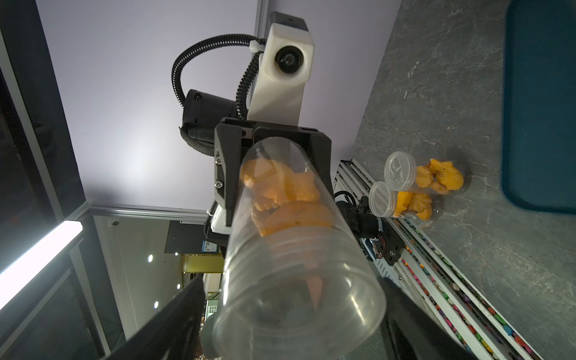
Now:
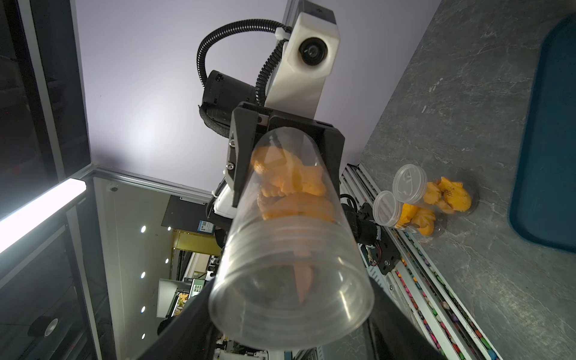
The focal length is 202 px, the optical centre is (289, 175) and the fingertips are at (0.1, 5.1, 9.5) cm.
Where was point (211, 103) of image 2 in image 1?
[192, 123]
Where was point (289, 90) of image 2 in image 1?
[270, 99]
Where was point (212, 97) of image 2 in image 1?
[192, 117]
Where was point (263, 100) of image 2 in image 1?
[245, 114]
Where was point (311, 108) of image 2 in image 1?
[294, 115]
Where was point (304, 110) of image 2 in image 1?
[287, 117]
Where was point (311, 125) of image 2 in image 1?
[296, 132]
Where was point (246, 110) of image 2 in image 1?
[228, 125]
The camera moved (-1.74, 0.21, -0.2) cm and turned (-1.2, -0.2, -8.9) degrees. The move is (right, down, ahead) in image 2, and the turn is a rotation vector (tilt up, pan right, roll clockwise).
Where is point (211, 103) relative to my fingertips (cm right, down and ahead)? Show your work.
Match in image 1: (192, 123)
Lens distortion: small
Without the rotation = (192, 123) rotated by (1.2, 0.2, 8.9) degrees = (202, 104)
Disparity in x = 202 − 211 = -9 px, too small to triangulate
Depth ≈ 23.6 cm
Right of the camera ≈ -9.1 cm
Down from the camera ≈ -7.9 cm
Offset = (right, down, depth) − fingertips = (-9.1, -7.9, 23.6) − (0.1, 5.1, 9.5) = (-9.2, -13.0, 14.1) cm
Between the fingers? no
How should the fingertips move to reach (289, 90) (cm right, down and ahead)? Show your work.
Match in image 1: (270, 99)
Lens distortion: small
Without the rotation = (270, 99) rotated by (1.2, 0.2, 8.9) degrees = (283, 92)
Disparity in x = 283 − 289 = -6 px, too small to triangulate
Depth ≈ 17.7 cm
Right of the camera ≈ 0.0 cm
Down from the camera ≈ -6.9 cm
Offset = (right, down, depth) − fingertips = (0.0, -6.9, 17.7) − (0.1, 5.1, 9.5) = (-0.1, -12.0, 8.2) cm
Between the fingers? no
